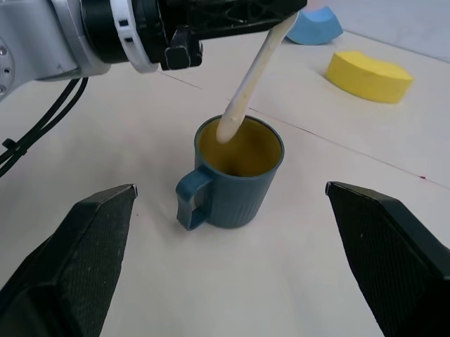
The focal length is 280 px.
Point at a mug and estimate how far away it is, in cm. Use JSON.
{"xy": [227, 185], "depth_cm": 22.0}
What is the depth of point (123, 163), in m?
0.329
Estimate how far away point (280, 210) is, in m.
0.295
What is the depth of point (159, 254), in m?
0.255
